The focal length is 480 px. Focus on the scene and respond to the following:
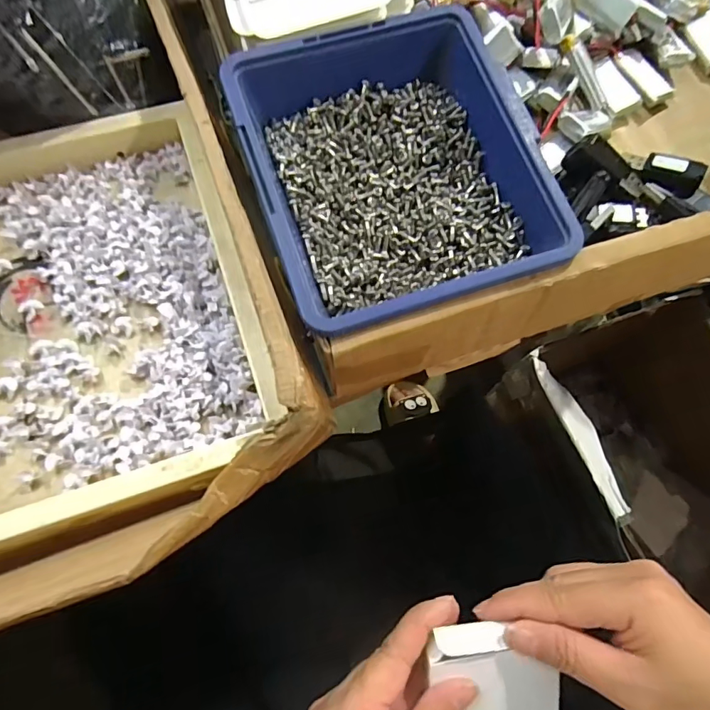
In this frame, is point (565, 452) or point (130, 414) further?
point (565, 452)

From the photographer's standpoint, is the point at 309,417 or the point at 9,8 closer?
the point at 309,417

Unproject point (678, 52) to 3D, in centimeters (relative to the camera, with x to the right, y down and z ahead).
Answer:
(19.9, -18.6, 29.5)

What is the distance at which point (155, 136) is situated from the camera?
0.266 metres

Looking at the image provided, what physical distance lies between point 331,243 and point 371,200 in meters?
0.036

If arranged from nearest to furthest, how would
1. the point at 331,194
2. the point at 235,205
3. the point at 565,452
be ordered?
1. the point at 235,205
2. the point at 331,194
3. the point at 565,452

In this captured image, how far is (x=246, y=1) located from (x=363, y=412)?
820mm

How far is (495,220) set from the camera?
22.6 centimetres

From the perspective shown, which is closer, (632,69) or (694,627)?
(694,627)

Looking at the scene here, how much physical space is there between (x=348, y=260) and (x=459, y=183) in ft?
0.232

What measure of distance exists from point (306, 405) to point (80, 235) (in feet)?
0.516

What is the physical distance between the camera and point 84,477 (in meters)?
0.207

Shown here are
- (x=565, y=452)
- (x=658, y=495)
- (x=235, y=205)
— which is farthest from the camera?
(x=658, y=495)

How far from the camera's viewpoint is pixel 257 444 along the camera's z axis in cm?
18.8

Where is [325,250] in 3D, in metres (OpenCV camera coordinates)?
(-0.013, -0.047, 0.219)

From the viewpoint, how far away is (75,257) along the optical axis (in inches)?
9.59

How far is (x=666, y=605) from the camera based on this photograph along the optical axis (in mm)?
209

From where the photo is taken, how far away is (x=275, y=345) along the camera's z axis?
185 mm

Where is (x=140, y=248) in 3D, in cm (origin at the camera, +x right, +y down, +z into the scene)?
(-10.8, -5.3, 24.7)

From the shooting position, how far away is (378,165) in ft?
0.807

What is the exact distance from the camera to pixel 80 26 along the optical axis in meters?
0.236

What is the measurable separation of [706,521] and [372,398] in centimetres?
58.9

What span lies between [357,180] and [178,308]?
0.355 ft
